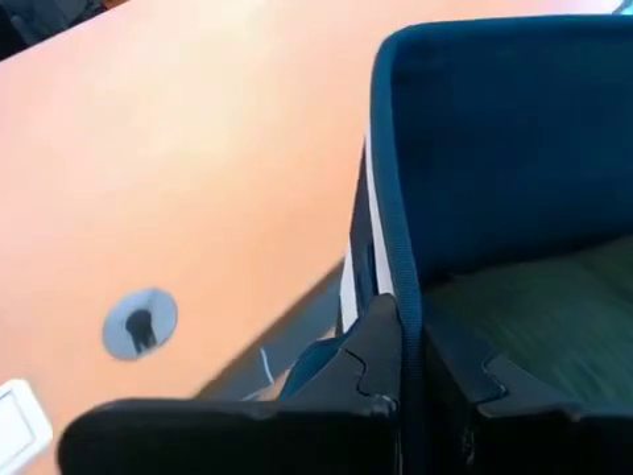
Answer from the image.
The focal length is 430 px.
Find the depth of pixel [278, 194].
I'd say 20.4 in.
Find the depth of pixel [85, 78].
I'd say 27.6 in.
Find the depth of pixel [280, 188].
I'd say 20.6 in.
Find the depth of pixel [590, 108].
I'd say 7.4 in.
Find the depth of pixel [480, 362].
I'd say 2.6 in.
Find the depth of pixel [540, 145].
I'd say 7.8 in.
